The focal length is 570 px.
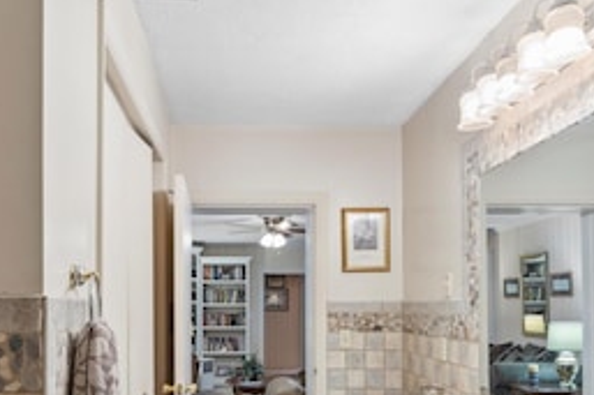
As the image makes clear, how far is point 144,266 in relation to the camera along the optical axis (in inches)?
94.4

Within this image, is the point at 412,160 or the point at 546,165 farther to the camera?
the point at 412,160

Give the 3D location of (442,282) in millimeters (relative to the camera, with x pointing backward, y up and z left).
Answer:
(-2932, -457, -722)

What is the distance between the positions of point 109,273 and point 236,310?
6.94m

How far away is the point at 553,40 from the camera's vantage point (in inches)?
71.9

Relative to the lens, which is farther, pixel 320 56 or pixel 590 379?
pixel 320 56

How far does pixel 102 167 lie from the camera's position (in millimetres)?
1529

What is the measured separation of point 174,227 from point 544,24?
5.53 ft

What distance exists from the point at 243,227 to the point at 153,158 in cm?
449

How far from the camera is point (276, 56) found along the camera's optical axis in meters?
2.73

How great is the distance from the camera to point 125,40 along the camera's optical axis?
6.60 ft

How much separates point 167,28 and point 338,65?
0.84m

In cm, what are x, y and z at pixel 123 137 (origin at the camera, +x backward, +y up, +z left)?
(-210, 20, 65)

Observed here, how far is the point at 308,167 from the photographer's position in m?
3.68

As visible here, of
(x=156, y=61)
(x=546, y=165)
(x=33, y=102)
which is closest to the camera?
(x=33, y=102)

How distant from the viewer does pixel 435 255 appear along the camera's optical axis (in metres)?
3.06

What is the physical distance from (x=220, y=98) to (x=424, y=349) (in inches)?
69.8

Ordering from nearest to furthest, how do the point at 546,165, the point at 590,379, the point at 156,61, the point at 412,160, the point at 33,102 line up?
the point at 33,102 → the point at 590,379 → the point at 546,165 → the point at 156,61 → the point at 412,160

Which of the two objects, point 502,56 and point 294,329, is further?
point 294,329

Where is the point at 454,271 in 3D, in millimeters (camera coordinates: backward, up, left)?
(-2799, -379, -740)

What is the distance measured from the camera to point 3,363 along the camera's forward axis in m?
0.93

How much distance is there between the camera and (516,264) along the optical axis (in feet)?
7.49

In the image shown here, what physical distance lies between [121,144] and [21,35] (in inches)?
39.1
